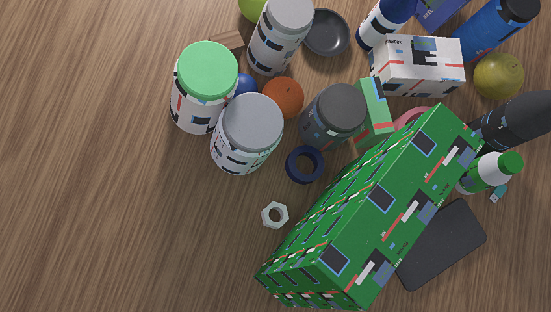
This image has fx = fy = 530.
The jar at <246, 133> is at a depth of 23.8 inches.
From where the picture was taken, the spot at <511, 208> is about 31.5 inches away.
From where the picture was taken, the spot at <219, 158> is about 26.6 inches away.
